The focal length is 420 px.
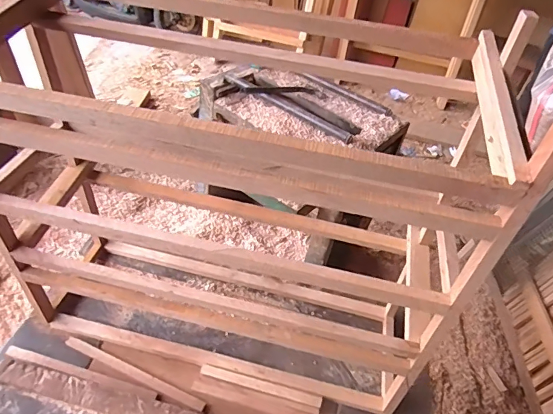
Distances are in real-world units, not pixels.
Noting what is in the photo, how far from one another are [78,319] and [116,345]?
0.314ft

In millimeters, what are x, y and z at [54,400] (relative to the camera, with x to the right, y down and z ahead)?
(-353, 306, 692)

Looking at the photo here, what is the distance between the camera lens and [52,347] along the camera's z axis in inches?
31.44

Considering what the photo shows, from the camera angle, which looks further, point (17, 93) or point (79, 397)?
point (79, 397)

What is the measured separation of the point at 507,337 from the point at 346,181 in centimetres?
154.0

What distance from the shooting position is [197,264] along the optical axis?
38.01 inches

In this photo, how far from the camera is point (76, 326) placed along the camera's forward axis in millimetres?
832

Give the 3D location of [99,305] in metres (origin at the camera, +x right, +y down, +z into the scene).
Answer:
(-0.356, 0.196, 0.868)

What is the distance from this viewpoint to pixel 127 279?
0.664 meters

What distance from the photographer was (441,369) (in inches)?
61.53

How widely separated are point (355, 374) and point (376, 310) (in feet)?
0.480

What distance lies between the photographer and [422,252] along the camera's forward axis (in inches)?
29.02

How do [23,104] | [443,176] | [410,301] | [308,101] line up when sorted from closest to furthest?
[443,176] < [23,104] < [410,301] < [308,101]

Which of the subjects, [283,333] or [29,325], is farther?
[29,325]

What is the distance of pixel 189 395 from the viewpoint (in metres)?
0.760

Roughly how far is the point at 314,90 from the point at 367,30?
97.8 cm

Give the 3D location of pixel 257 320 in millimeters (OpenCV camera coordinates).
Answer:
(-30, 174, 662)

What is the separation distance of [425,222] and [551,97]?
241.4cm

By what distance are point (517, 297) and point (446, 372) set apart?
1.501 feet

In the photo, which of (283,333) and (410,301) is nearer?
(410,301)

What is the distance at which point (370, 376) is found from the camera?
825 millimetres

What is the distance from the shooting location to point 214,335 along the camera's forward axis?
33.73 inches

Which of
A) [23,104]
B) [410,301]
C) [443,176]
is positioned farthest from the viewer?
[410,301]
